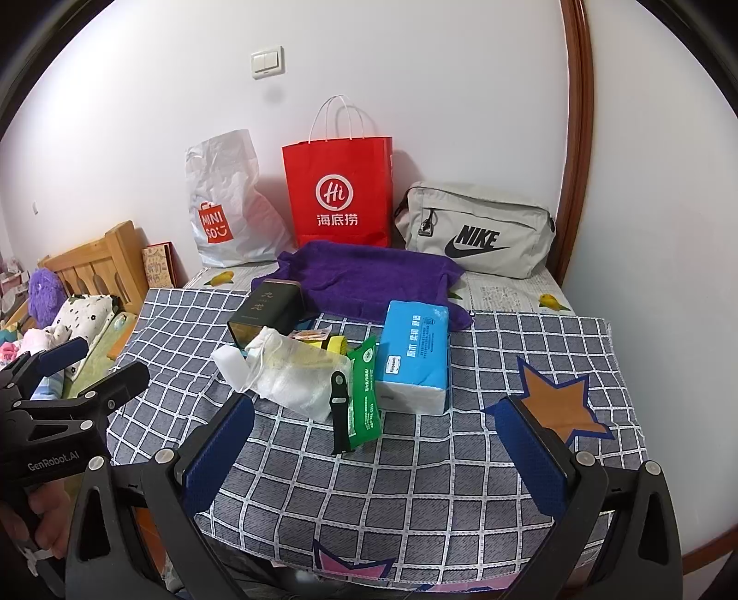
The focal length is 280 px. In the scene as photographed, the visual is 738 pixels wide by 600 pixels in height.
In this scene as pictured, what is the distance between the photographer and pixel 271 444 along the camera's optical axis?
29.8 cm

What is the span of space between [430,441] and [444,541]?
4.74 inches

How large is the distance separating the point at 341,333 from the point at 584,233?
678 mm

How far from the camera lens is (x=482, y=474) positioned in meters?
0.252

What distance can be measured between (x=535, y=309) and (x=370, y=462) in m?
0.414

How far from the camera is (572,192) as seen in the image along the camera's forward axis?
58.1 cm

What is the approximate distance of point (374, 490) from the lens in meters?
0.254

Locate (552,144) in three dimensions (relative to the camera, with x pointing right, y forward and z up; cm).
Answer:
(47.2, 54.5, 45.2)

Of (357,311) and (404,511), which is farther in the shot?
(357,311)

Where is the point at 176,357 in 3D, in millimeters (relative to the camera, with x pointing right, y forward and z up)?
(-349, 408, -77)

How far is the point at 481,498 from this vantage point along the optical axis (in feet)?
0.764

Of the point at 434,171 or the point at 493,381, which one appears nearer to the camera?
the point at 493,381

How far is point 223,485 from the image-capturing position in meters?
0.244

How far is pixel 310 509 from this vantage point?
0.773 feet

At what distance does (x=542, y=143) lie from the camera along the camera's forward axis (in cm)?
55.1

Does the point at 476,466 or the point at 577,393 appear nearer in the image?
the point at 476,466

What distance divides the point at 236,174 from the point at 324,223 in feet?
0.775

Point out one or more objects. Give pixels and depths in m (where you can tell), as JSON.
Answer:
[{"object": "blue tissue pack", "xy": [415, 351], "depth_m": 0.337}, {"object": "checked cloth", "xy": [415, 499], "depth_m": 0.235}, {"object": "mesh pouch", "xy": [295, 376]}]
